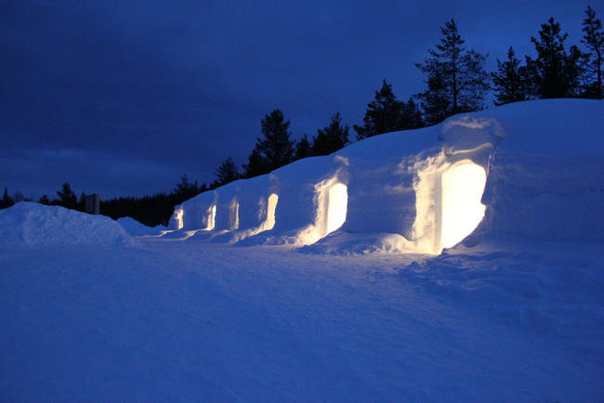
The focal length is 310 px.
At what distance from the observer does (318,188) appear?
1359 cm

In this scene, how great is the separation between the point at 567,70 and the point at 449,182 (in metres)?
15.7

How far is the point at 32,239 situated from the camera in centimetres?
862

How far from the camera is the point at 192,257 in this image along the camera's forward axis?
779 cm

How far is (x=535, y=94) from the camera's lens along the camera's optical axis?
20.1m

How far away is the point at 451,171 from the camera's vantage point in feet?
34.0

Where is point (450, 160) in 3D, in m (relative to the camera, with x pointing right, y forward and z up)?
(4.61, 9.79, 1.29)

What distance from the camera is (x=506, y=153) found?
23.2ft

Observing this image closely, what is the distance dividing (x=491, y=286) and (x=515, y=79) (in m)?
22.1

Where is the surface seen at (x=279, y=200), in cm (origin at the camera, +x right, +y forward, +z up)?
(-111, 1539, 7)

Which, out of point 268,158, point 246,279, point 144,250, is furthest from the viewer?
point 268,158

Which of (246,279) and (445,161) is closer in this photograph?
(246,279)

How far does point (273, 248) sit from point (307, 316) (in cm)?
779

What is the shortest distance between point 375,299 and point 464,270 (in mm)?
1880

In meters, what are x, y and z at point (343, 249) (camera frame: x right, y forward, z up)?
(1.21, 9.19, -1.40)

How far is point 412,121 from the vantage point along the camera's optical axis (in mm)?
26031

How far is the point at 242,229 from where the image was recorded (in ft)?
56.4

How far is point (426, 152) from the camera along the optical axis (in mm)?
9859

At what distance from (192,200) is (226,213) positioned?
265 inches

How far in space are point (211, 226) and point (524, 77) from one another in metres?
24.0

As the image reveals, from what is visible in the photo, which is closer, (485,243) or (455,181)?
(485,243)

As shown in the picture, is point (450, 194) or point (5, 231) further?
point (450, 194)

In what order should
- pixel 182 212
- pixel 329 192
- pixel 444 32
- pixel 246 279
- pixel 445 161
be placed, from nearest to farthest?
pixel 246 279, pixel 445 161, pixel 329 192, pixel 444 32, pixel 182 212
